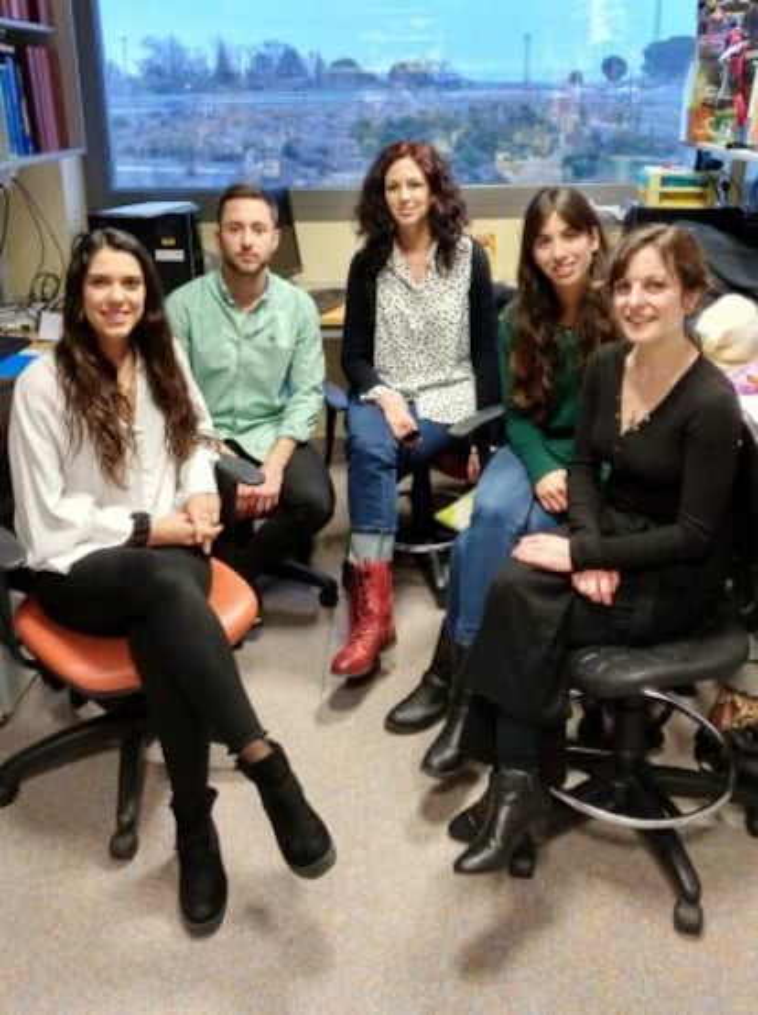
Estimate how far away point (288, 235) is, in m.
3.582
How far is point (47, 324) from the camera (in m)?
2.863
